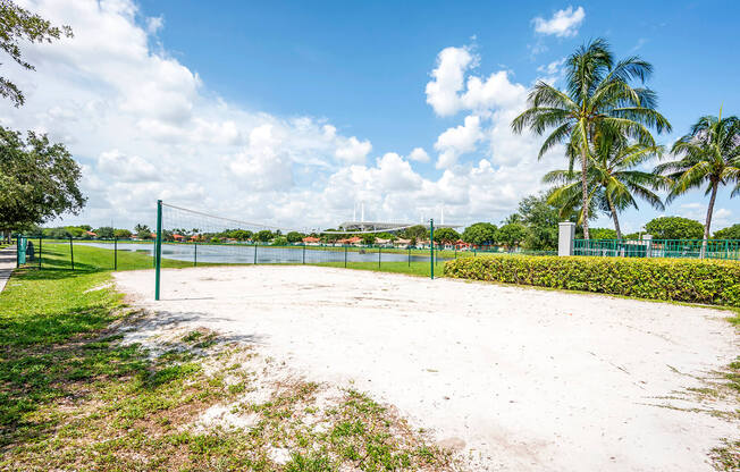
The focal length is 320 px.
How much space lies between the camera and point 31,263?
1759cm

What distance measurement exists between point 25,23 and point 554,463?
9775 mm

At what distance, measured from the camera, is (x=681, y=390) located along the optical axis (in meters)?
3.65

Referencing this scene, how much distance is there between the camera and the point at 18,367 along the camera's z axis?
13.4ft

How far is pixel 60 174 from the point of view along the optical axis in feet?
55.1

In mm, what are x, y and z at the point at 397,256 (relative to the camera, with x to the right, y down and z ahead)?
(3736, 2821, 43156)

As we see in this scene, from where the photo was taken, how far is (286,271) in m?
17.7

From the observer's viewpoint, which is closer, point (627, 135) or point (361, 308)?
point (361, 308)

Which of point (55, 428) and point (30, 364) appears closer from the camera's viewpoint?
point (55, 428)

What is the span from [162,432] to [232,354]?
5.48 feet

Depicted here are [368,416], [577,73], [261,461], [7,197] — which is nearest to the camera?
[261,461]

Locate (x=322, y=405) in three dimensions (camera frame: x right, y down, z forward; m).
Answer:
(-0.47, 1.71, 3.23)

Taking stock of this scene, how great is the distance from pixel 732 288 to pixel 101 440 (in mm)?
13206

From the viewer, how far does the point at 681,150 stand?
62.7 ft

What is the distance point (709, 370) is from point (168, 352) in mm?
7463

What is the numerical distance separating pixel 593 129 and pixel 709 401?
1742cm

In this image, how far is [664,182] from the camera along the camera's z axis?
57.8ft

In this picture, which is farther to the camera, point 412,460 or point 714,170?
point 714,170

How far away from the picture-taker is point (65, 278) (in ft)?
42.1

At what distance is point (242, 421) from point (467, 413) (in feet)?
7.05

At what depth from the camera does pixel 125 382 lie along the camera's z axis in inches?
149

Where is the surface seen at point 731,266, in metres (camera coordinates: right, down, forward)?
(9.75, 0.81, 8.66)

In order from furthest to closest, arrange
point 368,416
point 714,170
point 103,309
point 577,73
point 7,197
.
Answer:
point 714,170 > point 577,73 > point 7,197 > point 103,309 > point 368,416
